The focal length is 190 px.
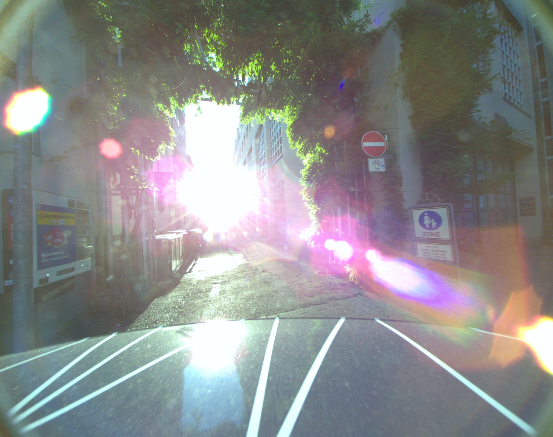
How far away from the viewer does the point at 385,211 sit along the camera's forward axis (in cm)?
475

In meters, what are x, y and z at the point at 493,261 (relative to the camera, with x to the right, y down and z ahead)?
(7.62, 1.44, 6.85)

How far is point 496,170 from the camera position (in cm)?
880

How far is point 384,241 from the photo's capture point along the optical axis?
472 cm

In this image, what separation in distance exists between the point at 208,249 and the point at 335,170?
12.3 metres

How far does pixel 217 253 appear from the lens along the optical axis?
12.1 meters

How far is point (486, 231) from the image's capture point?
801 cm

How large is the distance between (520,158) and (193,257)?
55.6ft

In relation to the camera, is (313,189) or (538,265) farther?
(538,265)

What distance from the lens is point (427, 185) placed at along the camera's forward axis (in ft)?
15.2

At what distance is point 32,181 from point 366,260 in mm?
5790

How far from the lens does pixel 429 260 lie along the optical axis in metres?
3.70

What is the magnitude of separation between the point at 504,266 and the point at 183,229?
16.9 m

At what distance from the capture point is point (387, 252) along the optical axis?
15.4 ft

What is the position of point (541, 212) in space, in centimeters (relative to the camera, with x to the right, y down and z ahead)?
(1263, -39, 929)

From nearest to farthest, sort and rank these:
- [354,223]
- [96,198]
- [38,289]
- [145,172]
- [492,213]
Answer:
[38,289] → [96,198] → [145,172] → [354,223] → [492,213]

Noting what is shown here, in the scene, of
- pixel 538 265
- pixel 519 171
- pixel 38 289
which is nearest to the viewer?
pixel 38 289

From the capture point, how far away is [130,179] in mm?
3779

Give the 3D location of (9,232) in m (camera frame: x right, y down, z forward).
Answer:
(-2.43, 0.11, 1.76)

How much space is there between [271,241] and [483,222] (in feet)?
37.8

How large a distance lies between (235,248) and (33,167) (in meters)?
11.5

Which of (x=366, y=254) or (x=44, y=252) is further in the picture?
(x=366, y=254)
